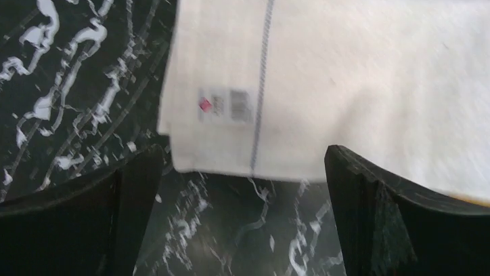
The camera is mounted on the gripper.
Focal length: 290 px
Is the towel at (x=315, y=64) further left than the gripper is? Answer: no
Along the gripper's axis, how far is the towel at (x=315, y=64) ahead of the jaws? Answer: 10.3cm more.
